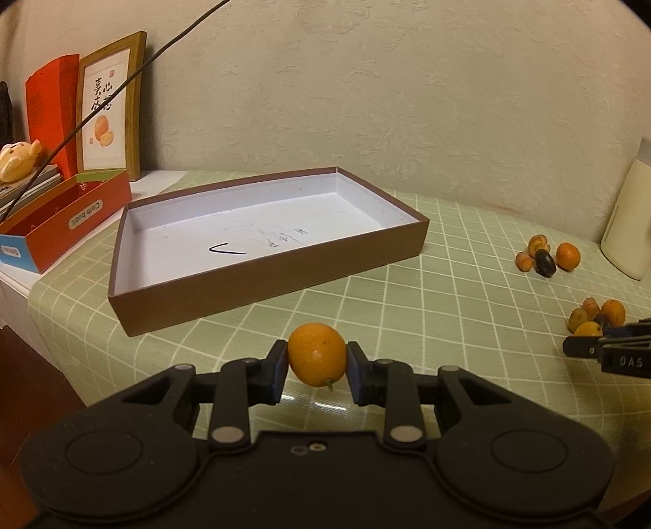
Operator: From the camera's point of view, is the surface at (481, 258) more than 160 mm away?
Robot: Yes.
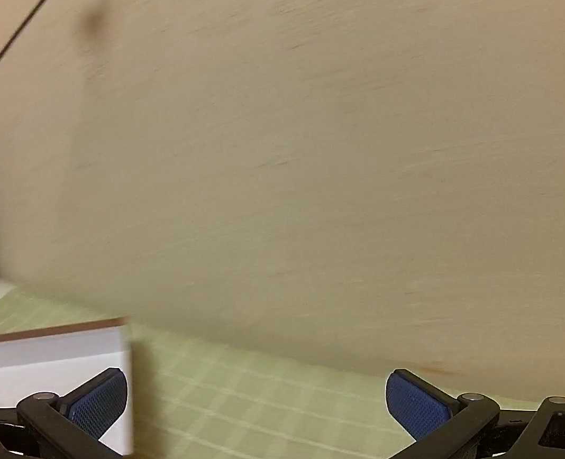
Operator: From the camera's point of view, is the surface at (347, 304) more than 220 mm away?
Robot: Yes.
